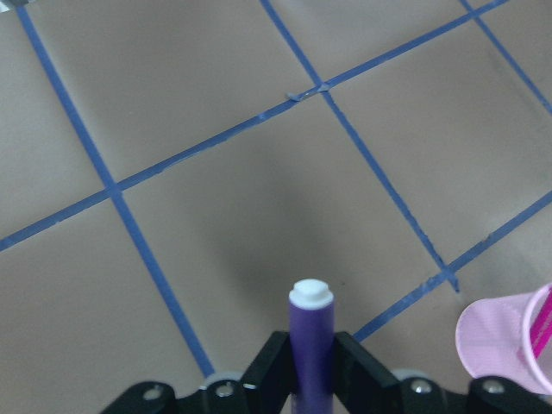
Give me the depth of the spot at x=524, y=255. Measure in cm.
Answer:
Roughly 42.2 cm from the viewpoint.
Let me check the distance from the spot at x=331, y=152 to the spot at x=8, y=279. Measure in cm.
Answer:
It comes to 32.6 cm.
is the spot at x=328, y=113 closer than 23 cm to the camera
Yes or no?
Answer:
no
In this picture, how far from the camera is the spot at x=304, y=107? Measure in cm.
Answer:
Somewhere near 44.0 cm.
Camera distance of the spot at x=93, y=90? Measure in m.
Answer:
Maybe 0.411 m.
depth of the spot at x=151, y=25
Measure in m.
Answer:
The depth is 0.444 m.
